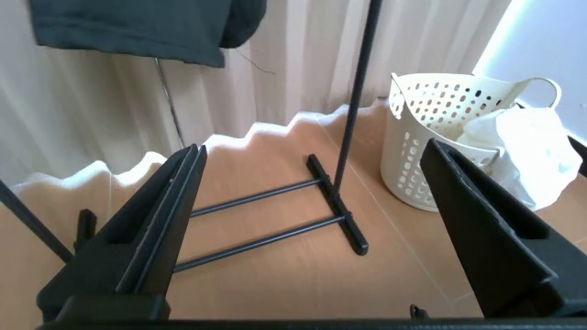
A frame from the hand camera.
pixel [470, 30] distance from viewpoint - 125.1 centimeters.
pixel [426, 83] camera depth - 99.5 centimeters.
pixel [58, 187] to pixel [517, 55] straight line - 184.0 centimeters.
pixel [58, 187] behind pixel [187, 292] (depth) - 24.1 centimeters.
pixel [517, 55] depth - 125.5 centimeters.
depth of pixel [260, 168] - 109.6 centimeters.
